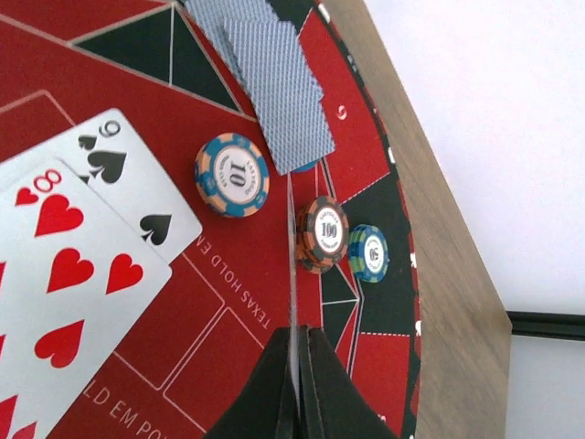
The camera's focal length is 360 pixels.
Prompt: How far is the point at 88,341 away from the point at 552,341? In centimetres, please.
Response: Straight line: 67.5 centimetres.

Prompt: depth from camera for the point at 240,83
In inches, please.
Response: Roughly 7.4 inches.

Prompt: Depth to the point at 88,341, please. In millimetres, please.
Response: I'd estimate 121 millimetres.

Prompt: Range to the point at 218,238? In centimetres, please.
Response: 16.8 centimetres.

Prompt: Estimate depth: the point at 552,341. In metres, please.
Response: The camera is 0.563 metres from the point at 552,341.

